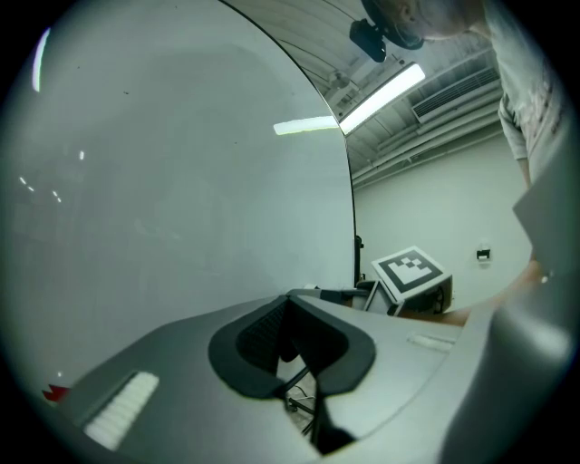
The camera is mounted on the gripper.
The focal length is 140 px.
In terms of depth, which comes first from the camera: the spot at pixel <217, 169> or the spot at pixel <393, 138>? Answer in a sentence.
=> The spot at pixel <217, 169> is nearer.
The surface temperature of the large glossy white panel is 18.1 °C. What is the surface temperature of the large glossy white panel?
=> 18.1 °C
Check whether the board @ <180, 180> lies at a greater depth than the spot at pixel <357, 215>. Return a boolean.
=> false
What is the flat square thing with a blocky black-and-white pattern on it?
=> It is a fiducial marker, like those used for tracking position.
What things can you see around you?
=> I can see a large whiteboard-like panel, a ceiling with a light, a pale wall, a black-and-white marker, part of a person and my gripper.
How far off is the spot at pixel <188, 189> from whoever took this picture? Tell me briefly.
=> 9.1 centimetres, roughly.
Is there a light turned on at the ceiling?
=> Yes, it's lit.
